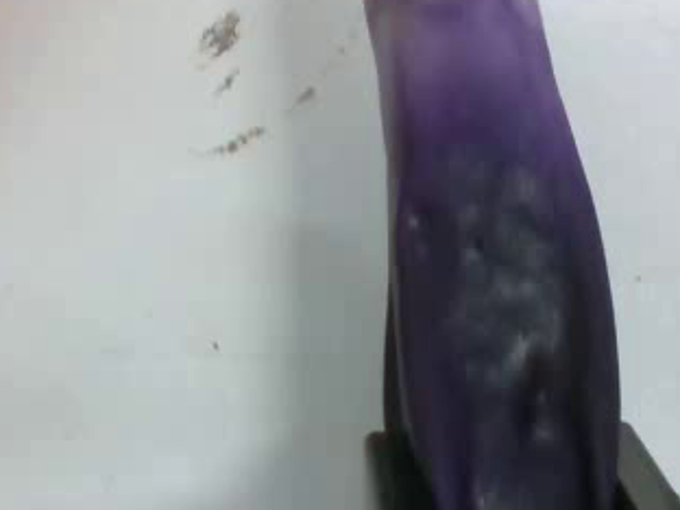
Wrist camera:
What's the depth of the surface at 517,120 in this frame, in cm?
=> 16.6 cm
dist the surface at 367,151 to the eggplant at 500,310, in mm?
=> 74 mm
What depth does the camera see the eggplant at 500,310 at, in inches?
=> 6.5 in
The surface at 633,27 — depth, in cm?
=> 24.4 cm
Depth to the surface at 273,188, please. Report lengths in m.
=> 0.229 m
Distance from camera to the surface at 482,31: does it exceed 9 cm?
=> yes
